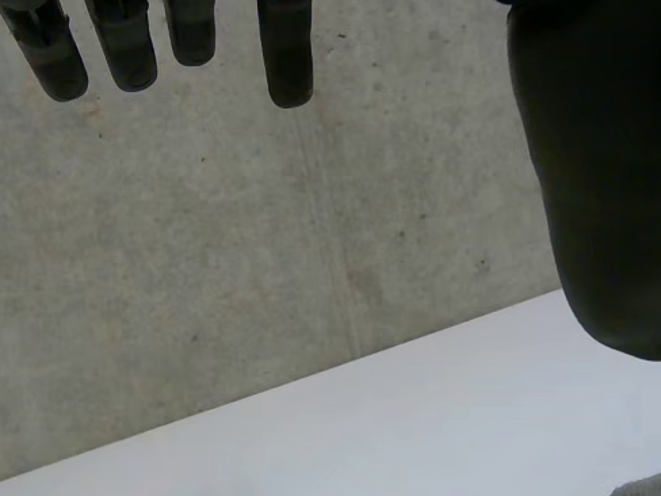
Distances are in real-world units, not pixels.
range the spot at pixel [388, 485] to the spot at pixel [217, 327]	311mm
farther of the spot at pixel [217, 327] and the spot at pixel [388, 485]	the spot at pixel [217, 327]
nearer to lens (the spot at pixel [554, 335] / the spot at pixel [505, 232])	the spot at pixel [554, 335]
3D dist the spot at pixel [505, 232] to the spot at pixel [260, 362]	400mm
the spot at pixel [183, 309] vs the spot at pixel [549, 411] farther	the spot at pixel [183, 309]
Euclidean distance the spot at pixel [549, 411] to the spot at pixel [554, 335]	177mm
